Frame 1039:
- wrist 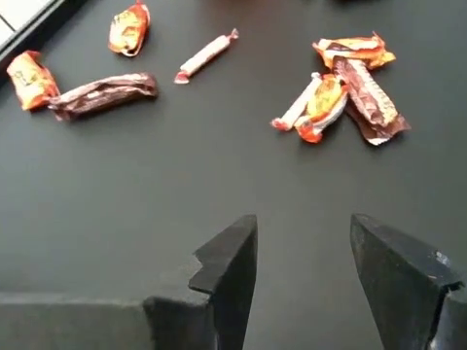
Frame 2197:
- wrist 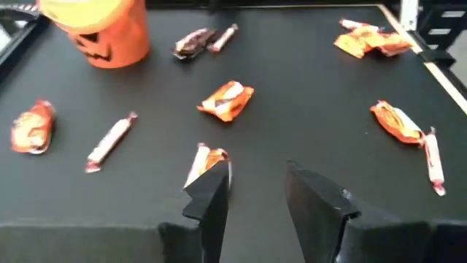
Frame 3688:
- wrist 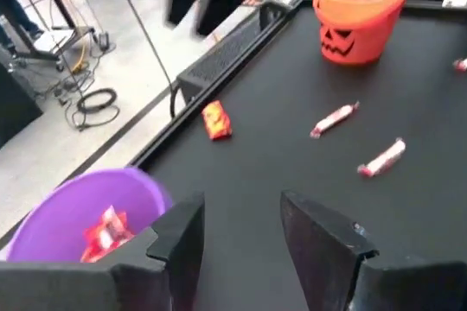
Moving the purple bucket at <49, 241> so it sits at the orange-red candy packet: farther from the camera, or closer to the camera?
Farther

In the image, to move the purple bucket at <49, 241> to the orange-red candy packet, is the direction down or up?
Up

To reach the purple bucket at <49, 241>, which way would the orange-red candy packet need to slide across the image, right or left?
Left

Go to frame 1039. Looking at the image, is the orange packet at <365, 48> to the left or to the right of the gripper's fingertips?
Right

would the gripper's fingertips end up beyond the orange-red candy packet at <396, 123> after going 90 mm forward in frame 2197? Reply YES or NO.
NO

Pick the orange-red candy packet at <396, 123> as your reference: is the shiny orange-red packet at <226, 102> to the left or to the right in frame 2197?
Left

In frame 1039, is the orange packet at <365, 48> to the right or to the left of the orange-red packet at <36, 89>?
Right

